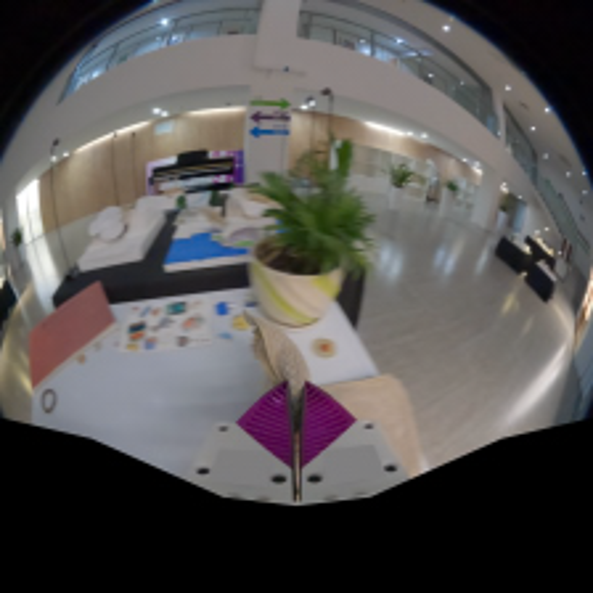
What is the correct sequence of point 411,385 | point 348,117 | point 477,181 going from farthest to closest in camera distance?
point 477,181 > point 348,117 > point 411,385

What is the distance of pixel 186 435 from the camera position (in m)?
0.270

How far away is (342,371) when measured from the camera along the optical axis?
395mm

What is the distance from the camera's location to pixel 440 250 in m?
3.129

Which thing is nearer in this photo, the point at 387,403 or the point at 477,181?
the point at 387,403

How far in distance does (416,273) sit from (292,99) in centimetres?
311.1

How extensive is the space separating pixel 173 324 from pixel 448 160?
840.1cm

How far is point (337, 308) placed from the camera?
53.1 centimetres

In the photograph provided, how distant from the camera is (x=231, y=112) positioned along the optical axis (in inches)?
143.92

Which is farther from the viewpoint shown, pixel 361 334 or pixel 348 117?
pixel 348 117

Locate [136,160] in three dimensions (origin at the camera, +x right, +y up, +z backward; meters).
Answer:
(-3.561, 3.006, -3.469)

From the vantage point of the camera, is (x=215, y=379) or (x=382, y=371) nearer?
(x=215, y=379)

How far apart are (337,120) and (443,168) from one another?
3.869m

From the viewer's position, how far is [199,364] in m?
0.381

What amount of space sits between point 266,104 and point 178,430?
11.607ft

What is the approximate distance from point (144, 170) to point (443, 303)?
5.919 meters

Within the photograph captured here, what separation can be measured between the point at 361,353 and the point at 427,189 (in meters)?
7.421

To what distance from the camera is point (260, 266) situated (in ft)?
1.221

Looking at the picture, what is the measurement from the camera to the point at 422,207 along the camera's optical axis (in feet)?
17.760

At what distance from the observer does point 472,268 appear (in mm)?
2791

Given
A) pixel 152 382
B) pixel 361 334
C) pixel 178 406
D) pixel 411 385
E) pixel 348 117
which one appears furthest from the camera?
pixel 348 117

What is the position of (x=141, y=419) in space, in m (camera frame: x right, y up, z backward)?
(-0.253, -0.202, -0.269)

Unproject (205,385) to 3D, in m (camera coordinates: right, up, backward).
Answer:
(-0.154, -0.151, -0.349)
